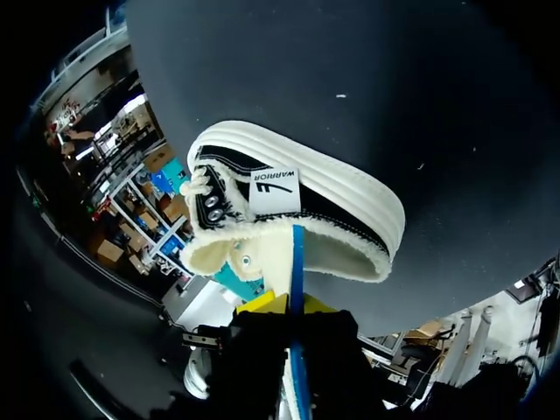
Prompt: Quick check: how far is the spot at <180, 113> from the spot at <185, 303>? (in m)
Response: 3.911

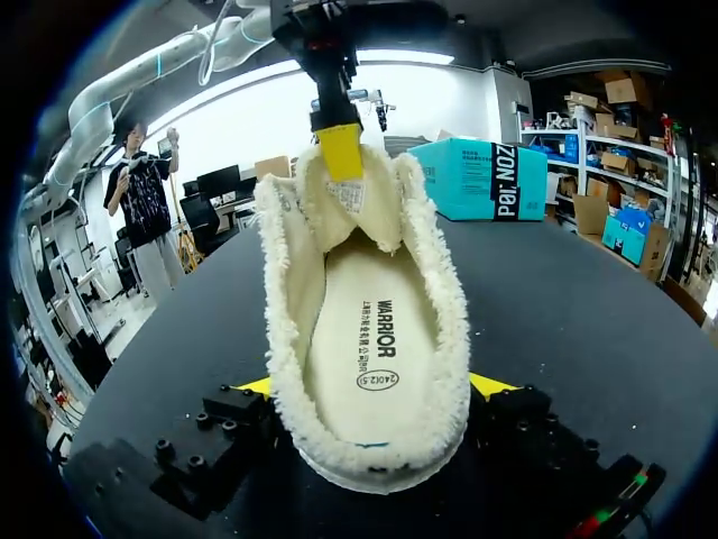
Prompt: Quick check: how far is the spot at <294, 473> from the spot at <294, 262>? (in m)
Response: 0.094

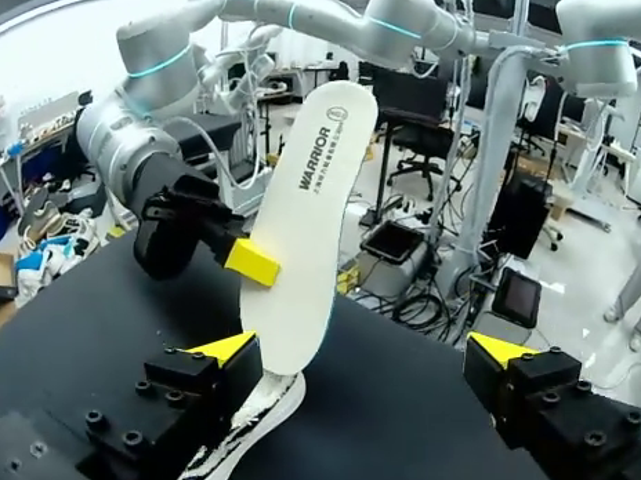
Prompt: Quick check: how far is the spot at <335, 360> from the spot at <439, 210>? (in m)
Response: 0.978

